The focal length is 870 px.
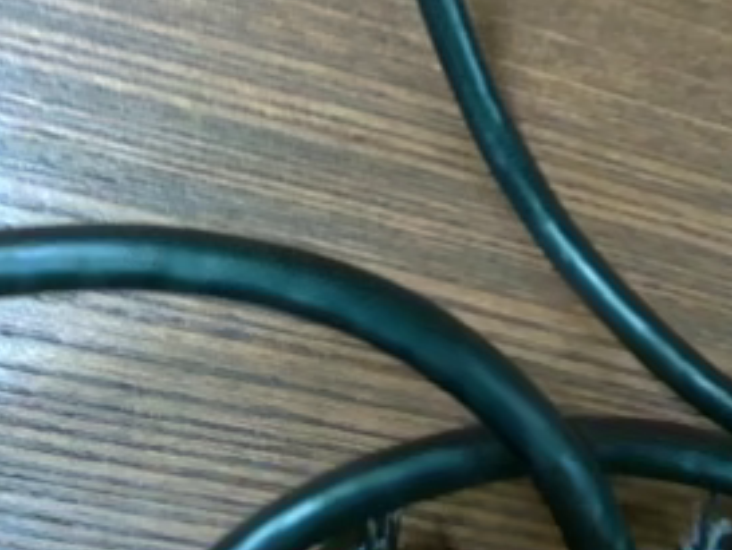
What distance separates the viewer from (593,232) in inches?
4.76

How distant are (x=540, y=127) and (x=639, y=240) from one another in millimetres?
22

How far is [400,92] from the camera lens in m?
0.12

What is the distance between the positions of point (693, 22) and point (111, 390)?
9.8 cm

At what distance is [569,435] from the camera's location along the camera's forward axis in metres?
0.08

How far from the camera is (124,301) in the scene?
117 mm

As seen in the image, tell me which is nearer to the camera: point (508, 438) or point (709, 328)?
point (508, 438)

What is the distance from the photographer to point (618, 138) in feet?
0.41

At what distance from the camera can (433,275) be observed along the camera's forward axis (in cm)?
11.9

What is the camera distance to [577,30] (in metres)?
0.13

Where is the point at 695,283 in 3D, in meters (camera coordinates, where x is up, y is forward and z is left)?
(-0.001, 0.119, -0.047)

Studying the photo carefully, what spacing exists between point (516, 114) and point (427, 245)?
0.94 inches

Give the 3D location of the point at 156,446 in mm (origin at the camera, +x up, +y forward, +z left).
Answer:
(-21, 113, 24)

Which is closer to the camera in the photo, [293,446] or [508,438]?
[508,438]

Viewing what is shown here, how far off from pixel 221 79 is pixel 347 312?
0.185 feet

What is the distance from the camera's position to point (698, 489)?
109 mm

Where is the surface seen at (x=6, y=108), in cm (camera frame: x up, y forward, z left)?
(2.1, 12.3, 4.5)

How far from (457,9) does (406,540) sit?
0.07 m

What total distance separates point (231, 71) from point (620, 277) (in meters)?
0.06

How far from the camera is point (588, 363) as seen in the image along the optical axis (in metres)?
0.12
